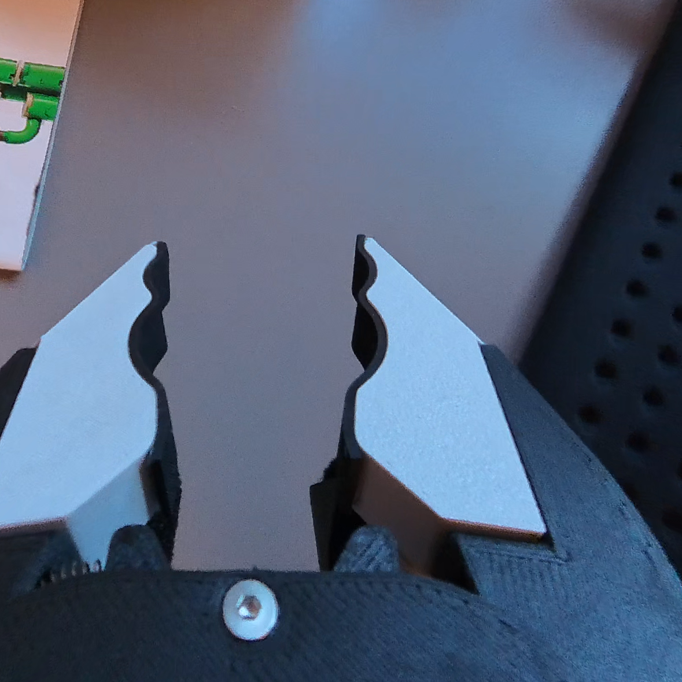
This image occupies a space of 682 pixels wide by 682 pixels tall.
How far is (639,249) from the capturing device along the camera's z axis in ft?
0.80

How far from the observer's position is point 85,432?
0.07m

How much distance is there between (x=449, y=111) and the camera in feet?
0.83

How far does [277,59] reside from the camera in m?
0.23

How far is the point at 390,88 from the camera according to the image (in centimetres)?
24.6

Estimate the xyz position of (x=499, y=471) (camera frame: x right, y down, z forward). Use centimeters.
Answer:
(2.2, 1.8, 7.6)

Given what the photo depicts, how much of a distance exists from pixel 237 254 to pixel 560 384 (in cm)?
15.6

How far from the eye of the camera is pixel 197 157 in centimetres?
21.6

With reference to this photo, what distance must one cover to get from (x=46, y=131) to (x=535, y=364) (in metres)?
0.26

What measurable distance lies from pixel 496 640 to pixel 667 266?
0.799ft

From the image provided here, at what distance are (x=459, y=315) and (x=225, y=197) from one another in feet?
0.42

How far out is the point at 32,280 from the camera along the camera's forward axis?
19.2 cm

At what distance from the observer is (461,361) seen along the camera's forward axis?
0.09 m

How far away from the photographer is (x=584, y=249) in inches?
9.77

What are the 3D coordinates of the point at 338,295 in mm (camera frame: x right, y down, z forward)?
(-3, -24, 227)

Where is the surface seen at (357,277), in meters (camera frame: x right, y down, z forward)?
(0.003, -0.019, 0.131)
